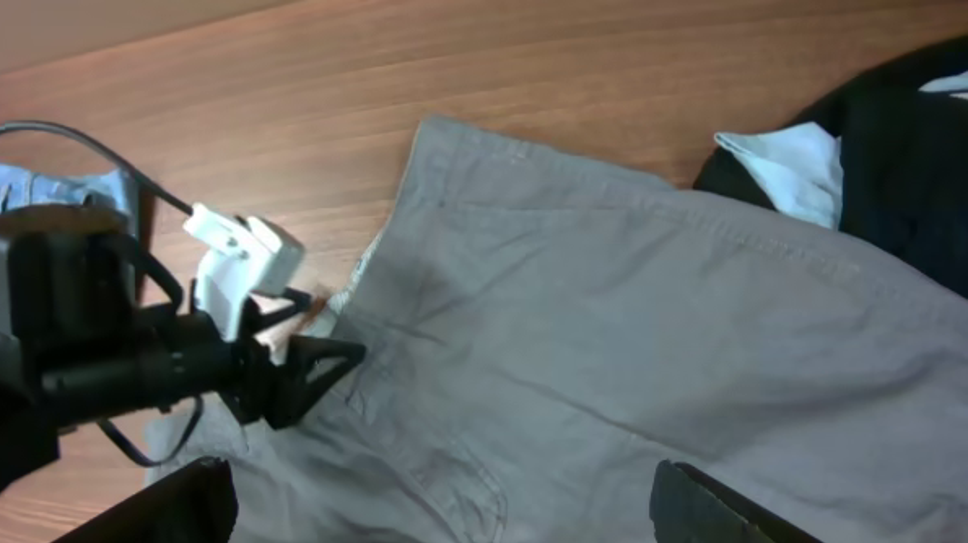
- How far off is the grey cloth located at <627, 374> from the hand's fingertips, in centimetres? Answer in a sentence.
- Measured from the fingertips, the grey cloth located at <627, 374> is 31.6 centimetres away.
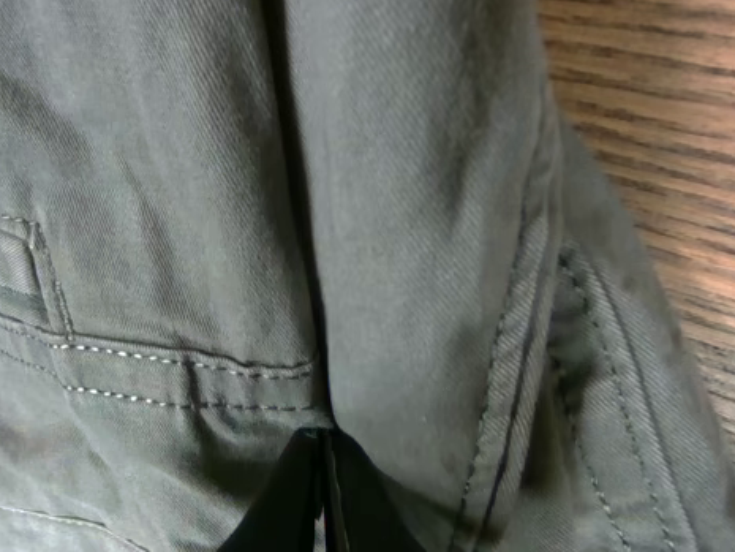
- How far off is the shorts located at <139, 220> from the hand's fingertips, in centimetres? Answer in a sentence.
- Measured from the fingertips, the shorts located at <139, 220> is 5.7 centimetres away.
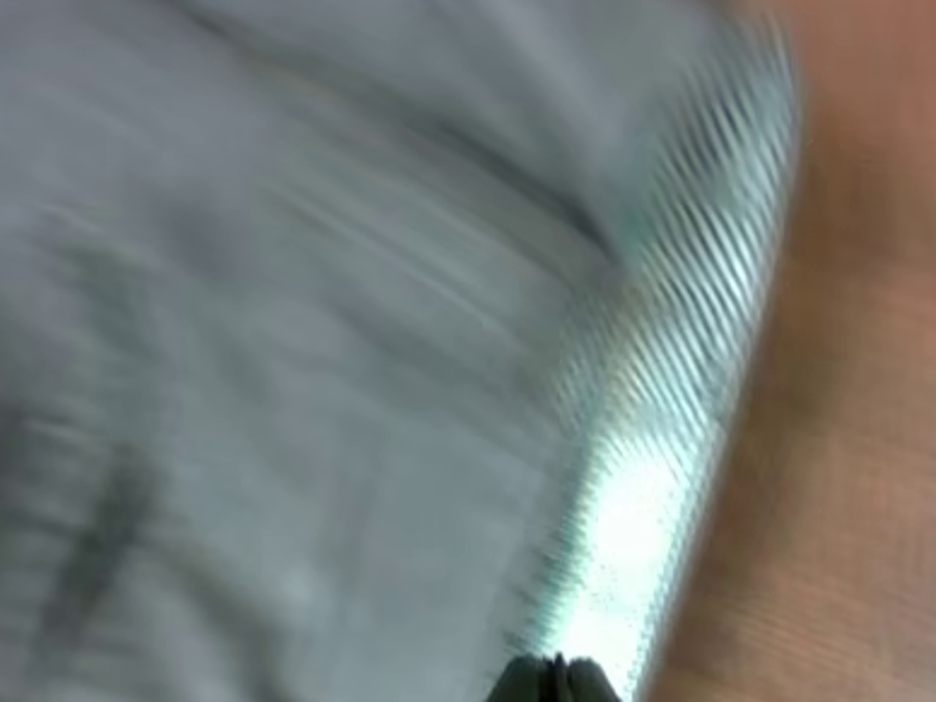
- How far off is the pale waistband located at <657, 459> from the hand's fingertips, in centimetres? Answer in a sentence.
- Measured from the fingertips, the pale waistband located at <657, 459> is 8.5 centimetres away.
